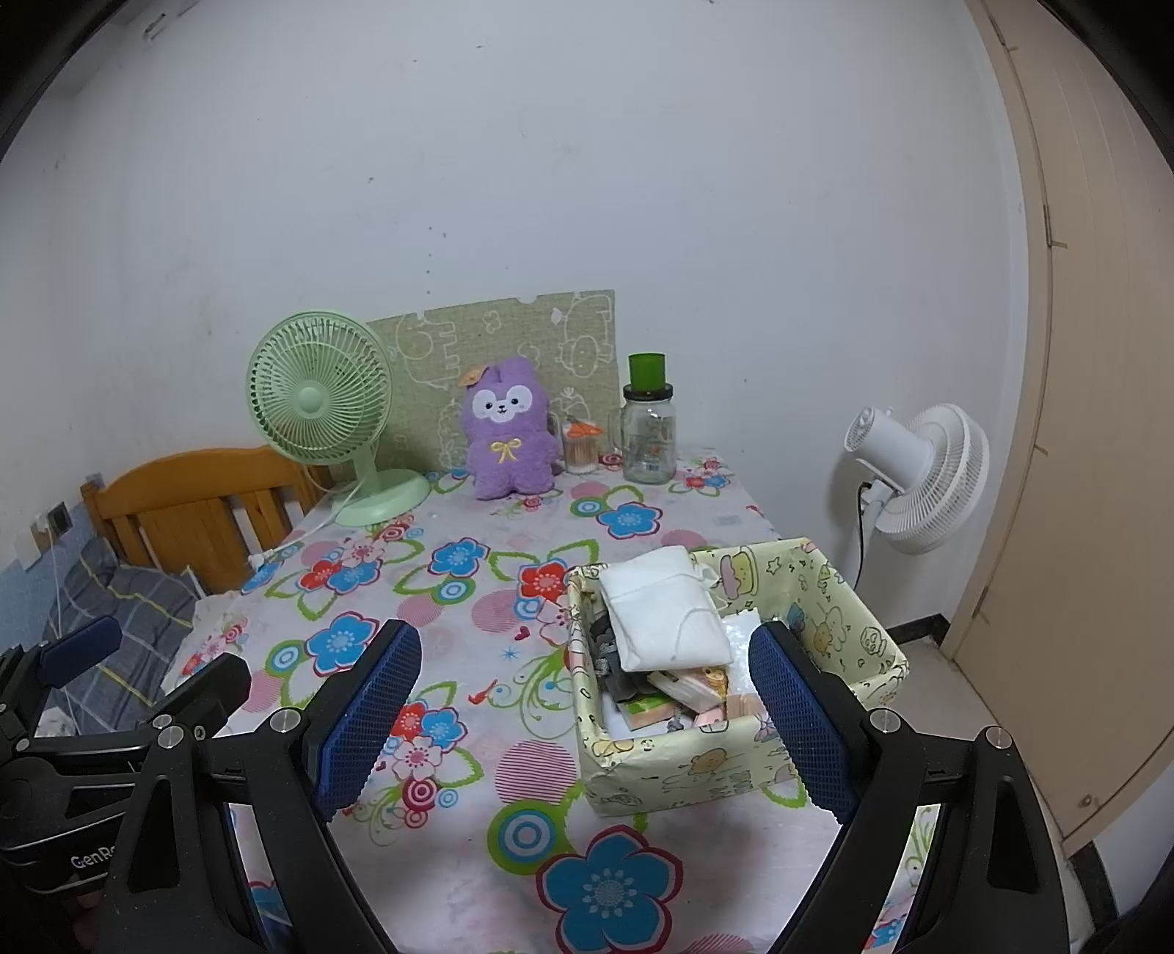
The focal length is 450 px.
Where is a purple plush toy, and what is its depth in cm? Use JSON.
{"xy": [503, 415], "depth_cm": 64.9}
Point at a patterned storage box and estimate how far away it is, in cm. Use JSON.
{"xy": [784, 577], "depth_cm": 34.0}
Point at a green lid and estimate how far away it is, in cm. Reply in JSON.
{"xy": [646, 369], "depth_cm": 60.0}
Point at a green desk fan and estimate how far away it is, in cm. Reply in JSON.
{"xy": [320, 372], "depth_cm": 48.7}
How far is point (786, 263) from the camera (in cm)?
64.9
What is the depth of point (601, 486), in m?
0.67
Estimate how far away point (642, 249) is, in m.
0.64
